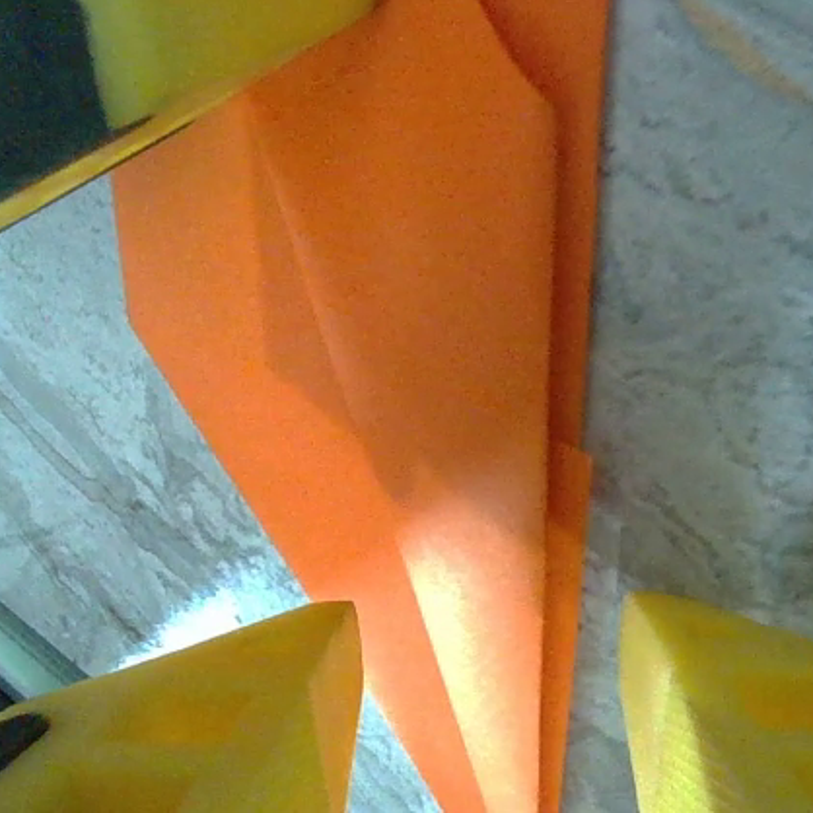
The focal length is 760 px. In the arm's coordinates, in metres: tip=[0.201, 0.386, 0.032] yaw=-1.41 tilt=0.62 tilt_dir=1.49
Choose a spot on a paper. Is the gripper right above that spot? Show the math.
Paper: at (356, 249)
Spot straight below the gripper: (546, 581)
Offset right in the image ~ -0.027 m
Offset up in the image ~ 0.044 m
Image right, in the arm's axes = (cos(yaw), sin(yaw)) = (cos(-1.41), sin(-1.41)) = (0.160, -0.987)
Image up, in the arm's axes = (-sin(yaw), cos(yaw)) = (0.987, 0.160)
Move = offset right * image right + offset up * image up = -0.027 * (0.160, -0.987) + 0.044 * (0.987, 0.160) = (0.039, 0.034) m
Target = tip + move = (0.201, 0.386) + (0.039, 0.034) = (0.240, 0.420) m
Length of the move = sqrt(0.039**2 + 0.034**2) = 0.052 m
Lined up (within 0.02 m)? 0.052 >= 0.02, so no
